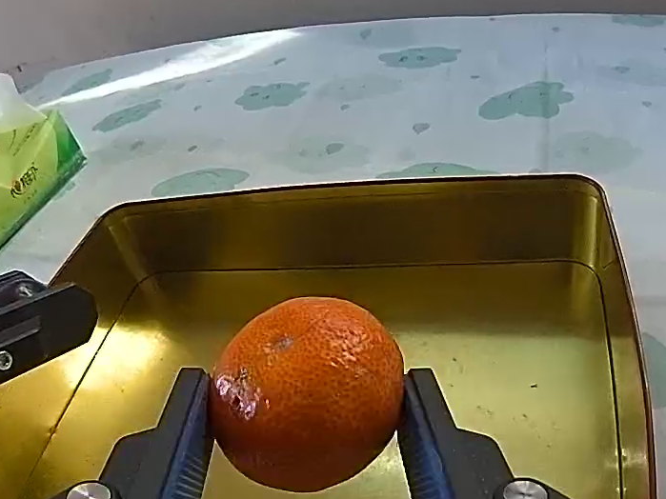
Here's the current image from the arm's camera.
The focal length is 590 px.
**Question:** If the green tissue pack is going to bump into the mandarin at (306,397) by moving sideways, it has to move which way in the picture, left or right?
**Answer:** Right.

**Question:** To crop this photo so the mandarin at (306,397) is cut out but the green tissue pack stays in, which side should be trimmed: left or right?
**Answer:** Right.

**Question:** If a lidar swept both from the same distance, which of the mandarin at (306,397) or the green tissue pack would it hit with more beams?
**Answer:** The green tissue pack.

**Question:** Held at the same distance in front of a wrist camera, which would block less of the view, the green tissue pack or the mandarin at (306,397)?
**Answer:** The mandarin.

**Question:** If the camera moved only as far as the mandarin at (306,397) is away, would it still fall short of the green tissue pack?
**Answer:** Yes.

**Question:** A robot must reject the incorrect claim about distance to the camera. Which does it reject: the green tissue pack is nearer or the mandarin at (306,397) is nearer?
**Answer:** The green tissue pack is nearer.

